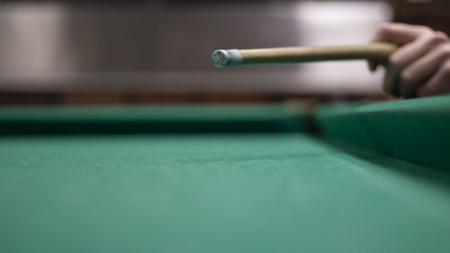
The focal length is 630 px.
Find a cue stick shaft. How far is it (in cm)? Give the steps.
Location: (301, 55)
Edges: (212, 58), (396, 48)
Apparent size = sqrt((396 - 212)**2 + (58 - 48)**2) = 184 px
Real size ~ 16.0 cm
Depth = focal length * real size / apparent size = 630 * 16.0 / 184 = 54.8 cm
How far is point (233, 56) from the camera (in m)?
0.509
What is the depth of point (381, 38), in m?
0.638
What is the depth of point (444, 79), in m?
0.573
